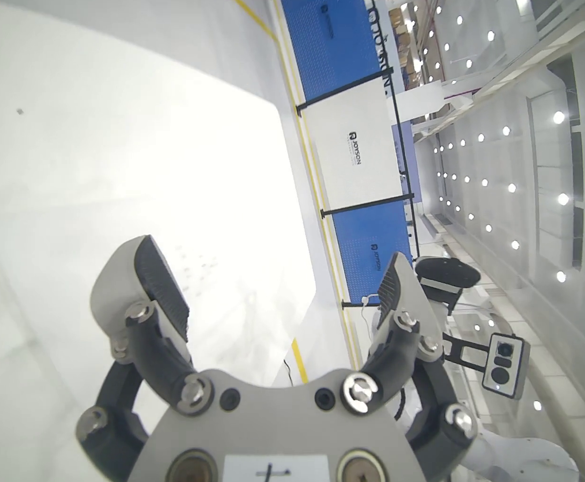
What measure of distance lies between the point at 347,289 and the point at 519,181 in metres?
7.165

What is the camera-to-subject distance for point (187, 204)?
0.984 feet

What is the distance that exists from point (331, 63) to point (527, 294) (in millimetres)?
8442

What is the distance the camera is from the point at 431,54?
878.0cm

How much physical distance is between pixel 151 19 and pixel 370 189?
2.621 m

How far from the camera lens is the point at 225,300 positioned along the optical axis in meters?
0.352

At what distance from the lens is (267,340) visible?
0.465m

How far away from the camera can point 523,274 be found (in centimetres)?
669.8

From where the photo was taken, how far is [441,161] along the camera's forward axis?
9.014m

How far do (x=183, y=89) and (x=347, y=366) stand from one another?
416.6 cm

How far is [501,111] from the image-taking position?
7164 mm

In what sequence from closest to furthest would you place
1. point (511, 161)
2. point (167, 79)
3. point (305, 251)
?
point (167, 79), point (305, 251), point (511, 161)

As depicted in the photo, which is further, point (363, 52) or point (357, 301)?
point (357, 301)

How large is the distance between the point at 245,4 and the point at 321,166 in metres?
1.866

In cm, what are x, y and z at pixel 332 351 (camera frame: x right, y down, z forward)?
(56.1, 153.2, 310.4)

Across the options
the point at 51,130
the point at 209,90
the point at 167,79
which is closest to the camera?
the point at 51,130

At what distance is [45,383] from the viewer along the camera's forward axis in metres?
0.149

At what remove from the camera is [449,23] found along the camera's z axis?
26.696ft

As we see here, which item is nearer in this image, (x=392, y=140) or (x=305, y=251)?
(x=305, y=251)

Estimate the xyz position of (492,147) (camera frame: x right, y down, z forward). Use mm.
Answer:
(6806, -3180, 7529)

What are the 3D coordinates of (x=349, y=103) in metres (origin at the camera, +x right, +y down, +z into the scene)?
(0.686, -1.649, 2.702)

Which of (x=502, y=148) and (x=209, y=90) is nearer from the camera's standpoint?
(x=209, y=90)

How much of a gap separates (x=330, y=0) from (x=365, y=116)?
4.347 ft
